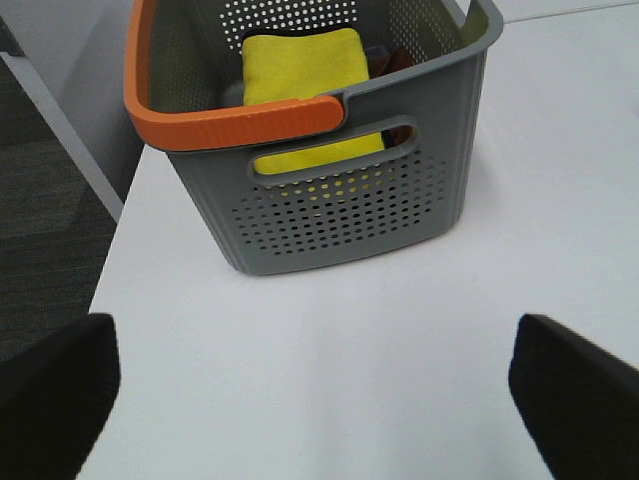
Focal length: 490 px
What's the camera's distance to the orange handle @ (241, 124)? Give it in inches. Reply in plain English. It's 11.3 in away.
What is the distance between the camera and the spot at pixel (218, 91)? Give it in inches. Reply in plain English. Close to 23.0 in.
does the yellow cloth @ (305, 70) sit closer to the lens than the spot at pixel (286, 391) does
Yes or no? no
